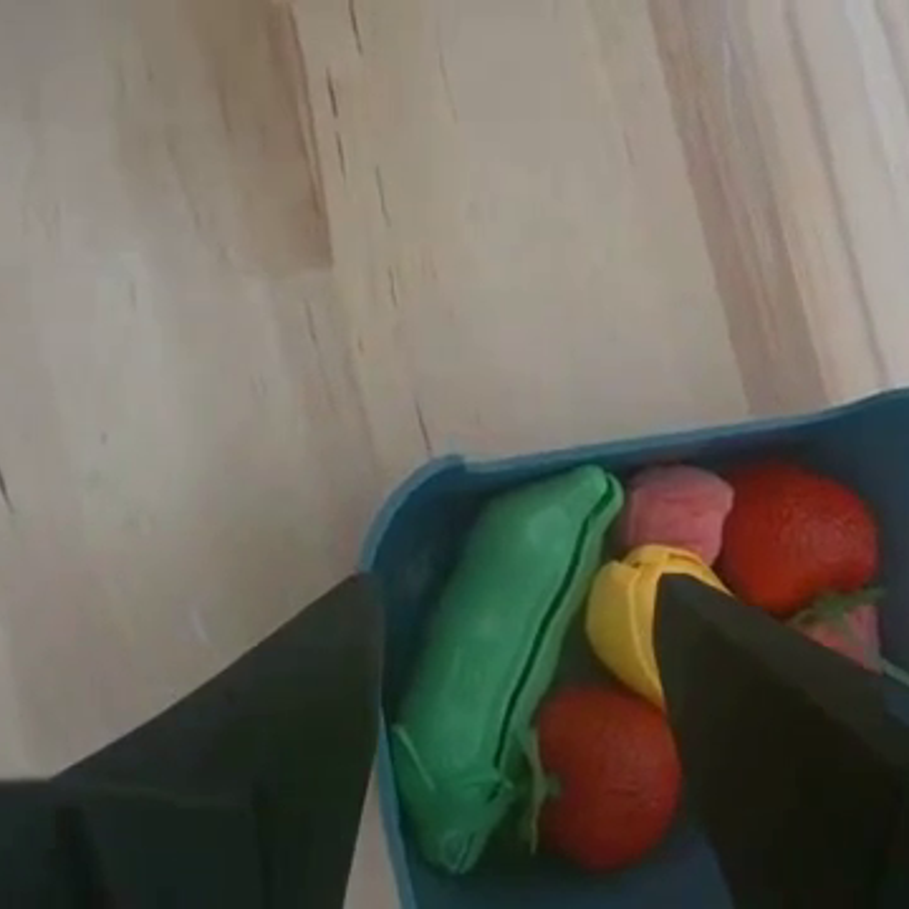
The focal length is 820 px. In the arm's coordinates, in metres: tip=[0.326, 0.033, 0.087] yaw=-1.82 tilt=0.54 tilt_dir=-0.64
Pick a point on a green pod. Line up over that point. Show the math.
Green pod: pixel (528, 556)
Going straight down, the gripper lands at: (416, 587)
Offset right in the image ≈ 0.021 m
Offset up in the image ≈ 0.006 m
Image right, in the arm's axes = (cos(yaw), sin(yaw)) = (cos(-1.82), sin(-1.82)) = (-0.247, -0.969)
Image up, in the arm's axes = (-sin(yaw), cos(yaw)) = (0.969, -0.247)
Move = offset right * image right + offset up * image up = 0.021 * (-0.247, -0.969) + 0.006 * (0.969, -0.247) = (0.001, -0.022) m
Target = tip + move = (0.326, 0.033) + (0.001, -0.022) = (0.327, 0.011) m
Length of the move = sqrt(0.001^2 + (-0.022)^2) = 0.022 m
Lined up before the move (within 0.02 m)? 0.022 >= 0.02, so no
